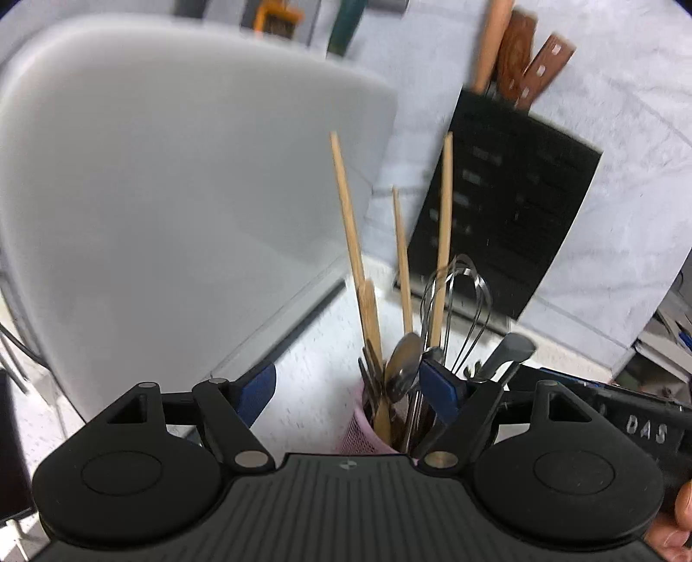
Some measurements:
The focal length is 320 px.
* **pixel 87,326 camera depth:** 88 mm
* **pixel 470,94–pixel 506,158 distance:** 73 mm
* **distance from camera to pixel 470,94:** 253 mm
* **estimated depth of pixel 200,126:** 101 mm
